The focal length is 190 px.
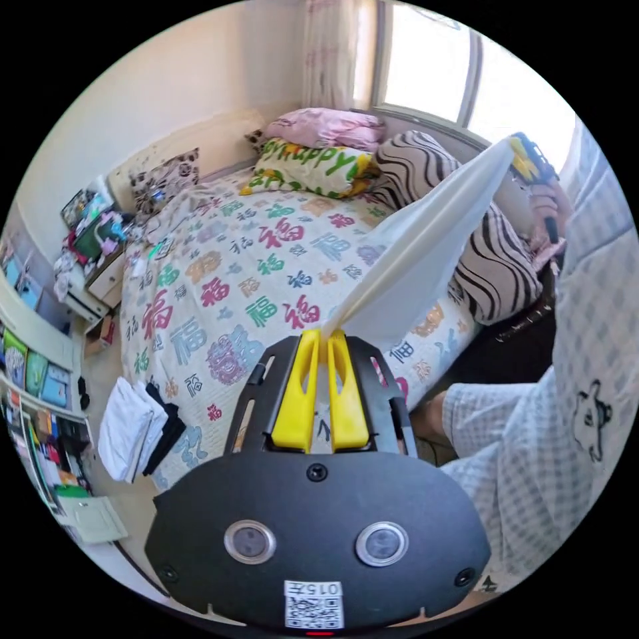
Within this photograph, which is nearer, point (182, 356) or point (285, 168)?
point (182, 356)

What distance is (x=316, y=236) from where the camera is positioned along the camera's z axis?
2.430ft

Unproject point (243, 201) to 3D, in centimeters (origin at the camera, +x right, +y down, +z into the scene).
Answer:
(-47.4, -75.0, 91.5)

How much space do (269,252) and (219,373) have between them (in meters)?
0.488

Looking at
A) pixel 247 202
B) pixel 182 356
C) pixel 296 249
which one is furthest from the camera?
pixel 247 202

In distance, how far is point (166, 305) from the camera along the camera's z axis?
601mm

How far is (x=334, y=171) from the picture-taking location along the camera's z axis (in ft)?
2.594

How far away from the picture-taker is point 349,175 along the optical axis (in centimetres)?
77.8

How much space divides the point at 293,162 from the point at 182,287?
3.191 feet

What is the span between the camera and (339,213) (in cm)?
83.2

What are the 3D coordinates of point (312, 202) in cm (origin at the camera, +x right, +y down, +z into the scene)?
(-5.6, -67.6, 88.5)

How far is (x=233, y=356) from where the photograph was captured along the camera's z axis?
1.713 ft

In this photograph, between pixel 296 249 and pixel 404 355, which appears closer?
pixel 404 355

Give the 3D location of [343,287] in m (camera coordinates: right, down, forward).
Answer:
(0.072, -0.130, 0.623)

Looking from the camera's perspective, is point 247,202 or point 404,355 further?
point 247,202

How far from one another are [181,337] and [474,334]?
1093 mm

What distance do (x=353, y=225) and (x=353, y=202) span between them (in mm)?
249

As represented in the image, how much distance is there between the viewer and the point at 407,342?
1.778 feet

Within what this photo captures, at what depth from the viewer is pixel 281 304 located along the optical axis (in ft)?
1.945

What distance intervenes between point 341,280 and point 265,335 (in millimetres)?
318

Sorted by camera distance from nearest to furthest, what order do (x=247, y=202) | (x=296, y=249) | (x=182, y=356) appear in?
(x=182, y=356), (x=296, y=249), (x=247, y=202)

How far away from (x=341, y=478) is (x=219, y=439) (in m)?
0.550

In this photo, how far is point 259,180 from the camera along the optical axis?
3.139 feet
